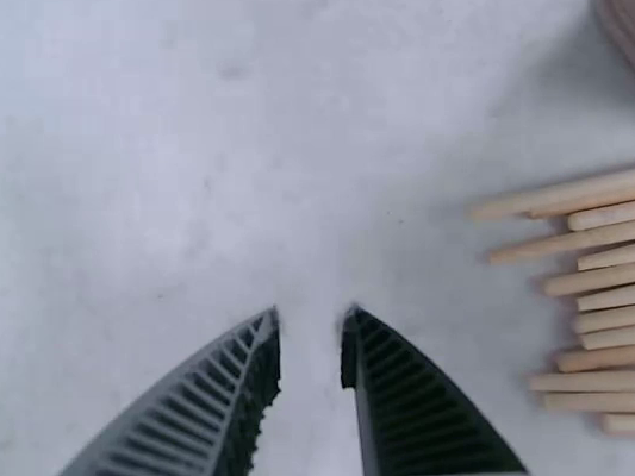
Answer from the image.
Q: what depth is pixel (88,12) at
A: 17.1 centimetres
Q: Report the depth value at pixel (290,213).
A: 16.1 centimetres
Q: Camera distance of pixel (620,412)?
A: 14.5 centimetres
Q: Tell me how far it is between pixel (290,213) and pixel (88,12).
A: 9.3 centimetres
Q: What is the depth value of pixel (106,187)?
A: 16.8 centimetres
